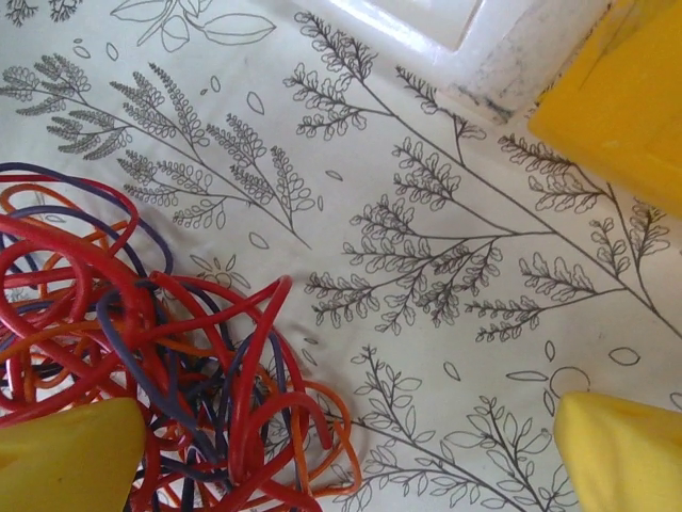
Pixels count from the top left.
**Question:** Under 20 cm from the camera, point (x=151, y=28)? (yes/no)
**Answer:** Yes

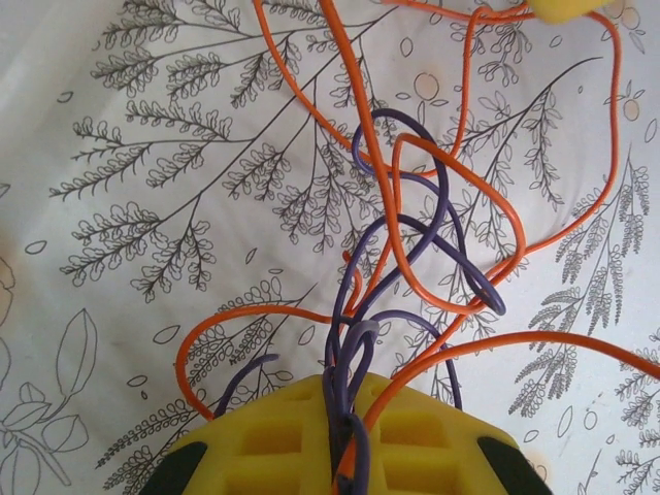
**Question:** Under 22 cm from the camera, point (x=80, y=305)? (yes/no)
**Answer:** Yes

